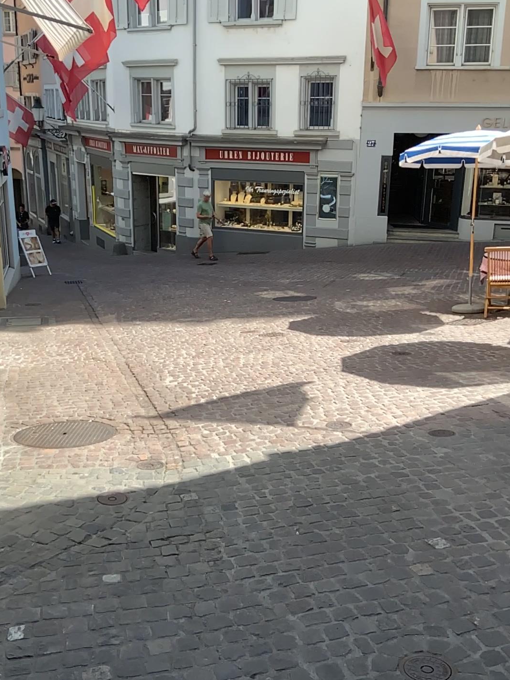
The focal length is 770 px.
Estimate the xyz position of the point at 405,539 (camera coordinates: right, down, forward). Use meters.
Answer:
(0.70, 0.93, 3.58)

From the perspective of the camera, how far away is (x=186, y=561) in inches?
135

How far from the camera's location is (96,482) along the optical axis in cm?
434

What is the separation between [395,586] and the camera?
3.16 meters

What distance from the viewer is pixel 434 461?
180 inches

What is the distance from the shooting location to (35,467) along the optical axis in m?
4.47

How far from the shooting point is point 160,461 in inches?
185

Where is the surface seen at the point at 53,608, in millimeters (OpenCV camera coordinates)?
(-801, 1065, 3027)

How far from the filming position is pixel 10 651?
275cm

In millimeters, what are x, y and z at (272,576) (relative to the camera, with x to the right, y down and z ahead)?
(76, 1011, 3288)

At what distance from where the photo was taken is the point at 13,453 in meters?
4.64

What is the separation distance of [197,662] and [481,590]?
3.92ft

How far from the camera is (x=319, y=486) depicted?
426 centimetres
